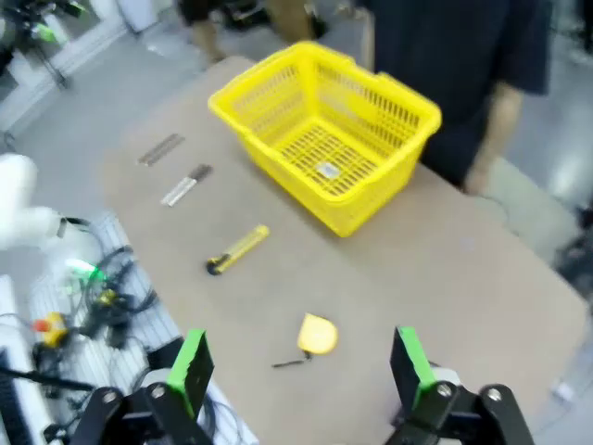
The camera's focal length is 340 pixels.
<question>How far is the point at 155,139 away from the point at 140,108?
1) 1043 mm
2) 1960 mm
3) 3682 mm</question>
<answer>2</answer>
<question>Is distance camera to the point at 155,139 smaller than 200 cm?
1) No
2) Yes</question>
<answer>2</answer>
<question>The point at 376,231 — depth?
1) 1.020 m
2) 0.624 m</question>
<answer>2</answer>
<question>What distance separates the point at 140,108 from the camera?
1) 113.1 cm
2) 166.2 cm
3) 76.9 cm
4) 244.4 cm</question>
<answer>4</answer>
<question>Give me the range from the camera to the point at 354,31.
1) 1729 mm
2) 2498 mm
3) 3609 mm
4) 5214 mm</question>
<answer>2</answer>
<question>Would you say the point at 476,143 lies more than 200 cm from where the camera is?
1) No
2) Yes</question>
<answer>1</answer>
